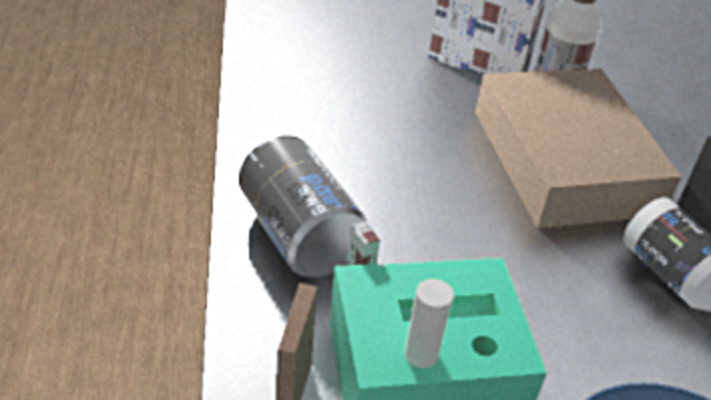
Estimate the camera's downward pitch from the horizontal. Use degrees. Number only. 40
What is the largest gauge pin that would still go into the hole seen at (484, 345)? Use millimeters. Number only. 19
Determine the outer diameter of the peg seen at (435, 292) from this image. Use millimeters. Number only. 24
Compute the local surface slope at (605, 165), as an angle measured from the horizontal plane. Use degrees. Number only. 0
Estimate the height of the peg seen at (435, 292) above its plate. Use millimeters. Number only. 62
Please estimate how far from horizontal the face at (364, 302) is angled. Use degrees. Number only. 0
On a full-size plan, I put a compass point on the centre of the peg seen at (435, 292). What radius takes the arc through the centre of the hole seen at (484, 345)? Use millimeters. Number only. 47
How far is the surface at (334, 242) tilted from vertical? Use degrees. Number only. 0
